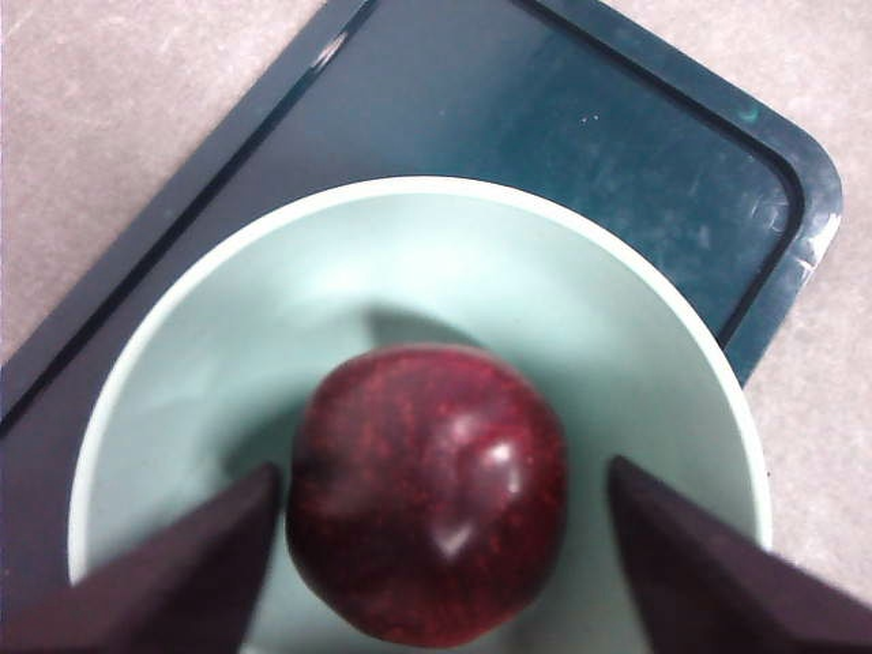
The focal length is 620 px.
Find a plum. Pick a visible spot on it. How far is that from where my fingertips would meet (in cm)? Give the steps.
Where the fingertips would meet: pixel (451, 476), depth ~ 12.3 cm
Plum: pixel (429, 544), depth ~ 10.3 cm
Ahead = object depth - fingertip depth = 10.3 - 12.3 = -2.0 cm
Right of the fingertips ~ -0.4 cm
Down from the fingertips ~ 0.6 cm
Distance = sqrt(ahead**2 + right**2 + down**2) = sqrt((-2.0)**2 + (-0.4)**2 + 0.6**2) = 2.1 cm
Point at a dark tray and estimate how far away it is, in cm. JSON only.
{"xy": [547, 109], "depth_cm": 18.9}
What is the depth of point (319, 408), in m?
0.12
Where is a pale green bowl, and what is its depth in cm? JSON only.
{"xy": [410, 274], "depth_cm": 15.0}
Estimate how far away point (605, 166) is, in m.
0.18
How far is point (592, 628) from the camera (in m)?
0.14
